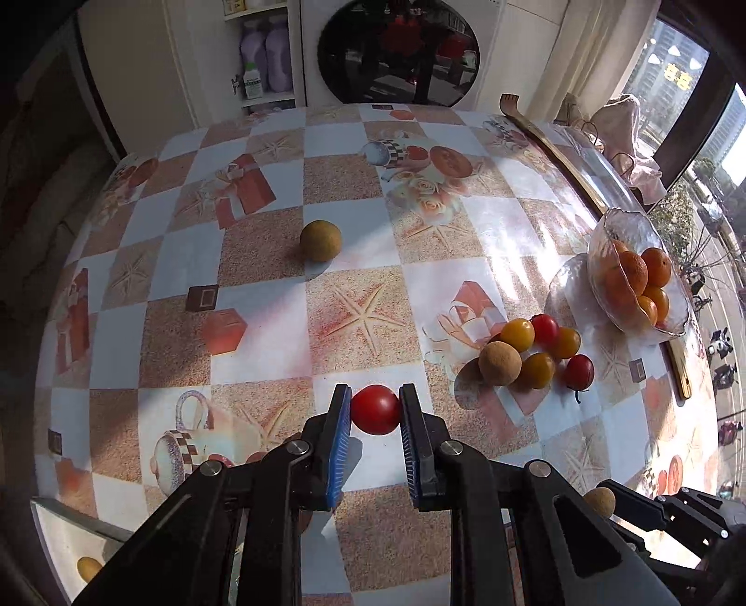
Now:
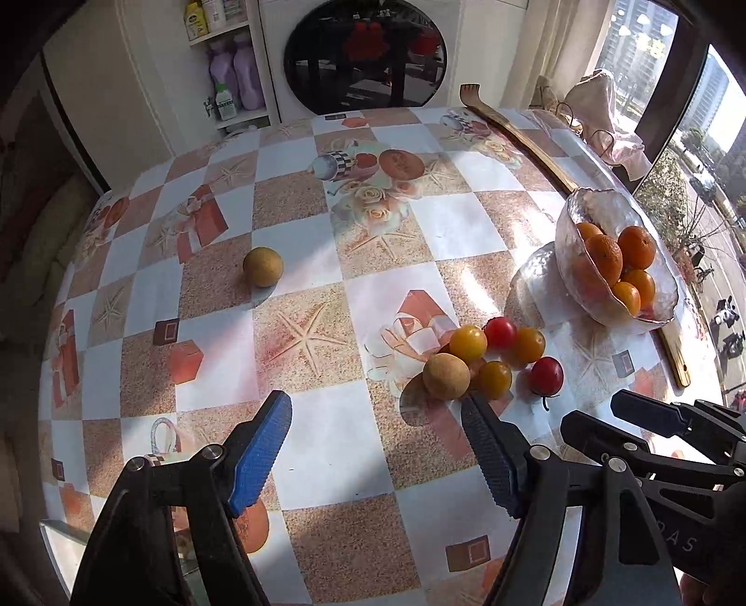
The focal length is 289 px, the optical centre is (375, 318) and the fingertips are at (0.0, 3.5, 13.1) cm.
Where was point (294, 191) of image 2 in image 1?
[347, 172]
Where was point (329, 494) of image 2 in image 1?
[383, 476]
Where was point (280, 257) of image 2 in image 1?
[340, 232]
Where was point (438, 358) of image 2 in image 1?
[495, 345]
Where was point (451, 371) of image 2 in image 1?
[508, 358]
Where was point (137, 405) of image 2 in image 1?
[161, 375]
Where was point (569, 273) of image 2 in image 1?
[599, 283]
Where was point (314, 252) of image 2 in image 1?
[370, 233]
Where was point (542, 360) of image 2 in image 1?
[576, 357]
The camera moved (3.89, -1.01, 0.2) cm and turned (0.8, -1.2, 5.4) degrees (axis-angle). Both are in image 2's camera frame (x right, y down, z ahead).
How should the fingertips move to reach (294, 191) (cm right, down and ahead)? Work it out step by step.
Match in image 1: (347, 172)
Lens distortion: too large to triangulate
Estimated depth: about 22.7 cm
Right of the camera: about -7.0 cm
Down from the camera: about -11.1 cm
From the fingertips = (right, down, depth) - fingertips = (-7.0, -11.1, 22.7) - (0.0, 3.5, 13.1) = (-7.0, -14.6, 9.6) cm
If I closed now, would that point be between the fingertips? no
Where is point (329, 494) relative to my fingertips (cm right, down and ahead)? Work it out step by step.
Match in image 1: (383, 476)
Lens distortion: too large to triangulate
Estimated depth: about 13.3 cm
Right of the camera: about -2.5 cm
Down from the camera: about 9.5 cm
From the fingertips = (right, down, depth) - fingertips = (-2.5, 9.5, 13.3) - (0.0, 3.5, 13.1) = (-2.5, 6.0, 0.2) cm
If I closed now, would that point be between the fingertips? no
